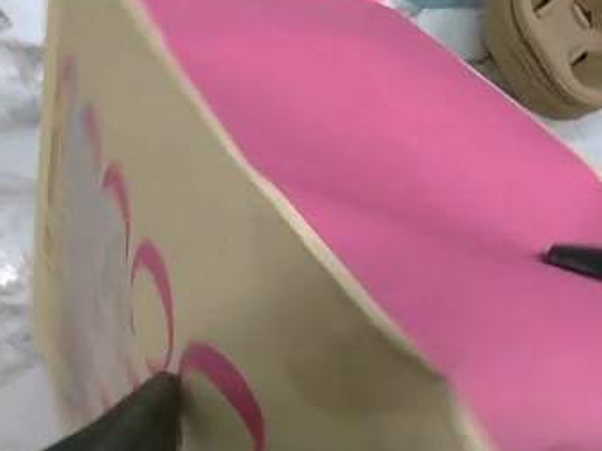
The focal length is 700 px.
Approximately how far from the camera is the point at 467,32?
0.506 metres

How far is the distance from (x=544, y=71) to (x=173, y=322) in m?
0.357

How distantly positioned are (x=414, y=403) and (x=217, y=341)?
46 mm

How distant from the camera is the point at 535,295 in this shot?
121 mm

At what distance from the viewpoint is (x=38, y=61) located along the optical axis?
1.334 ft

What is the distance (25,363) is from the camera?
1.233 ft

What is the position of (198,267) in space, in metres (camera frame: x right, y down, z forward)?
(-0.020, 0.008, 0.134)

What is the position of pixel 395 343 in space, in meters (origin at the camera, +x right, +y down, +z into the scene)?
(0.013, 0.017, 0.098)

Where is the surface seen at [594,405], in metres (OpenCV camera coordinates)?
(0.041, 0.025, 0.095)

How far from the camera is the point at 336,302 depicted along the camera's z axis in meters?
0.105

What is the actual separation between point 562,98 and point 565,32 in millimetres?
66

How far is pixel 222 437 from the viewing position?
12.8 centimetres

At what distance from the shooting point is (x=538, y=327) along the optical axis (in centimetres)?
11.1

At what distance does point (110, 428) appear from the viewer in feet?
0.350

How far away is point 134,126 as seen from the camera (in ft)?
0.530

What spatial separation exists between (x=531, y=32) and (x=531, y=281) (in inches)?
13.20
